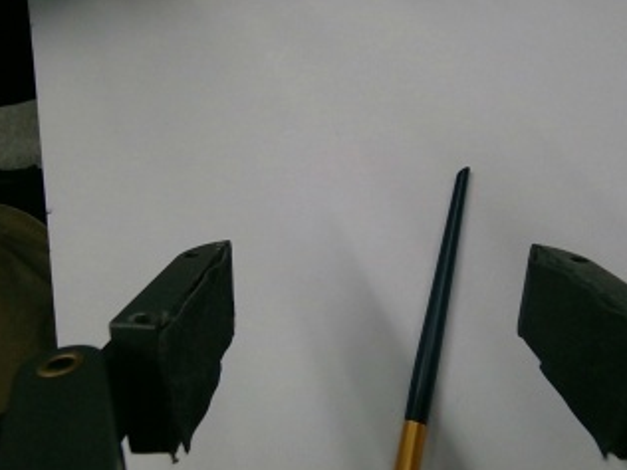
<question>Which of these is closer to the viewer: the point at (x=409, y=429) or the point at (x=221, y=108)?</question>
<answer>the point at (x=409, y=429)</answer>
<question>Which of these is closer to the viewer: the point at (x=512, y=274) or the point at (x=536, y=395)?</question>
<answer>the point at (x=536, y=395)</answer>
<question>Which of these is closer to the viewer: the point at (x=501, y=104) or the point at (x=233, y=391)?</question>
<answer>the point at (x=233, y=391)</answer>
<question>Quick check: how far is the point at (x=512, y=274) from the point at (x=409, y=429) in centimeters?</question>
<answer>6.9 centimetres</answer>
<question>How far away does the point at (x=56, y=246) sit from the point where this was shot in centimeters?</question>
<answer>21.7 centimetres</answer>
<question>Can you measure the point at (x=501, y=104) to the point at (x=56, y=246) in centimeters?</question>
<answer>22.7 centimetres</answer>
